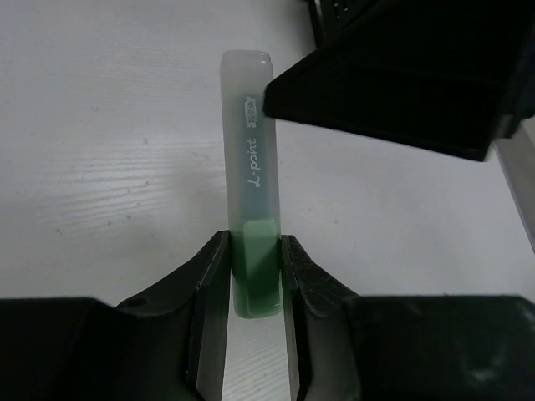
Prompt: Hey, how wide's the green highlighter at pixel (246, 68)? (in cm)
Response: 2.2 centimeters

Prompt: Whats the length of the green highlighter at pixel (246, 68)
(in cm)
Response: 11.7 centimeters

